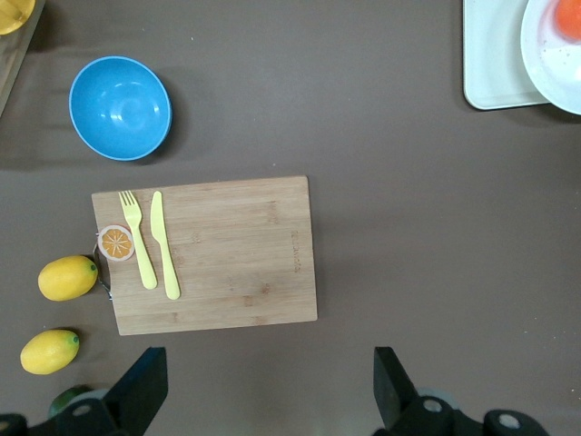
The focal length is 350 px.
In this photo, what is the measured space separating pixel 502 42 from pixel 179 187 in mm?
526

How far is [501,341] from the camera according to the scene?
0.606 m

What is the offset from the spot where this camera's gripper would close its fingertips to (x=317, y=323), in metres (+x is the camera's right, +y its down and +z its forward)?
(0.051, 0.110, 0.429)

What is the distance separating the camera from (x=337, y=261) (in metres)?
0.573

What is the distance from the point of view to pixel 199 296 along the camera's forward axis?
0.569 metres

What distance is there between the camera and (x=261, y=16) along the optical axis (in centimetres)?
50.1

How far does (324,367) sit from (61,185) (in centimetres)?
52.1

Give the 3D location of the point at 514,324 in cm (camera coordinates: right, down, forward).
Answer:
(38.0, 17.7, 60.0)

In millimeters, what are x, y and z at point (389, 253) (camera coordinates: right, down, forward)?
(157, 52, 573)

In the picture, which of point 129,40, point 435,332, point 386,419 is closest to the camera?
point 386,419

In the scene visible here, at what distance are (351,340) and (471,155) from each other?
35.8 cm

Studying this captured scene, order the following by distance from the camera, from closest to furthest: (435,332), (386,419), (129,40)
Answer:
(386,419) → (129,40) → (435,332)

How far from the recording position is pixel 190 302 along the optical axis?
57.1 cm

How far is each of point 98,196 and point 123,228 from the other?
61 millimetres

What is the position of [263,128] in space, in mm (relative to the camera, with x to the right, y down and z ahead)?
(-45, -141, 531)

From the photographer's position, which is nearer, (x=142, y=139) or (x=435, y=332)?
(x=142, y=139)

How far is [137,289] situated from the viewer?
1.850 feet

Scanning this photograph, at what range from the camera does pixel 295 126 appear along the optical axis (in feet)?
1.743

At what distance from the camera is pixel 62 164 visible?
535 millimetres

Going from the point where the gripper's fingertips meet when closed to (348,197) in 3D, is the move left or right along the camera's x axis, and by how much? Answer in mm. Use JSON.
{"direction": "right", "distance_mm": 96}

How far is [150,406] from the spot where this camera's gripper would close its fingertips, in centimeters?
5.5

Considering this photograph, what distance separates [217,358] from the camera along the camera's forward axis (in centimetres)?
60.3

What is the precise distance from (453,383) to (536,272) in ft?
0.786

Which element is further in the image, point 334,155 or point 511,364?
point 511,364

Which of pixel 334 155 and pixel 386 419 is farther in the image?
pixel 334 155

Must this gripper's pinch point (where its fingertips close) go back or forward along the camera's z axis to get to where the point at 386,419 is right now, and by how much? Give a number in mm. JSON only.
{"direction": "back", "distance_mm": 37}

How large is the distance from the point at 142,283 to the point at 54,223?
0.167 metres
